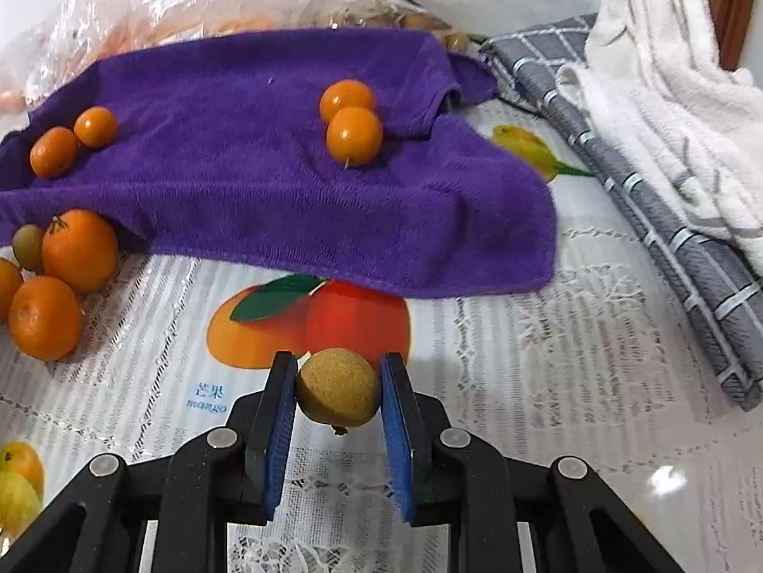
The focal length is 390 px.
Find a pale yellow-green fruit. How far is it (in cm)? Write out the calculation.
Location: (338, 387)
Edge pixels: (322, 423), (356, 353)
Apparent size = sqrt((356 - 322)^2 + (423 - 353)^2) = 78 px
True size ≈ 2.2 cm
Depth = focal length * true size / apparent size = 390 * 2.2 / 78 = 11.0 cm
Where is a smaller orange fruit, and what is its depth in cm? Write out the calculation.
Location: (356, 129)
Edge pixels: (326, 132), (381, 142)
Apparent size = sqrt((381 - 326)^2 + (142 - 132)^2) = 56 px
True size ≈ 2.9 cm
Depth = focal length * true size / apparent size = 390 * 2.9 / 56 = 20.2 cm
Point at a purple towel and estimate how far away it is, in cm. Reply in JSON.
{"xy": [219, 166], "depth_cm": 21.8}
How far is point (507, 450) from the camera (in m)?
0.12
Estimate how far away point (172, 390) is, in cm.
14.0
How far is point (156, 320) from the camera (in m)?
0.16
